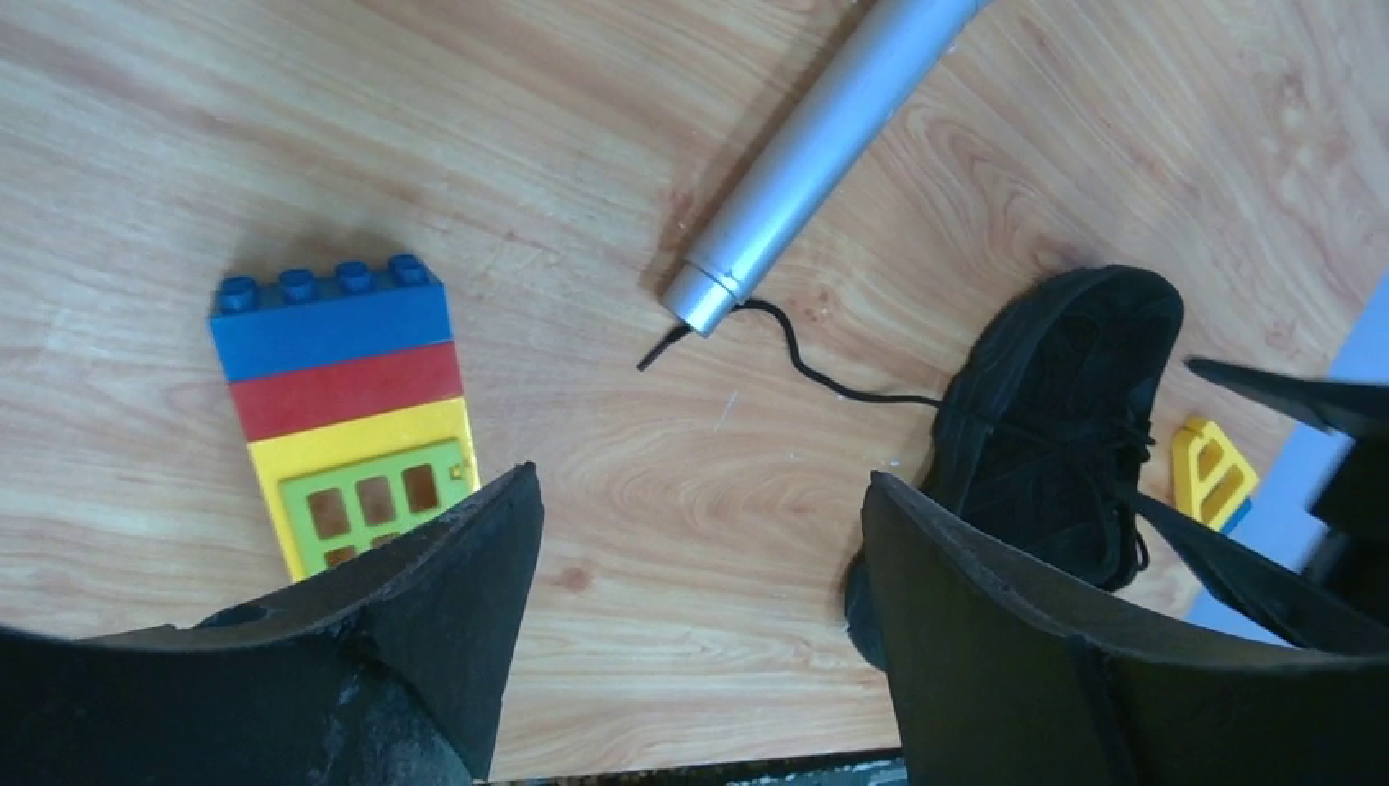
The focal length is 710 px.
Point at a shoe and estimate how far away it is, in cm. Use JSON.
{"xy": [1039, 433], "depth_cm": 38.5}
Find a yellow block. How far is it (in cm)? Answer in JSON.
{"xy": [292, 457], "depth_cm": 21.4}
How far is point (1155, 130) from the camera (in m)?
0.432
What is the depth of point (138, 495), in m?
0.225
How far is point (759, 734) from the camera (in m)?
0.443
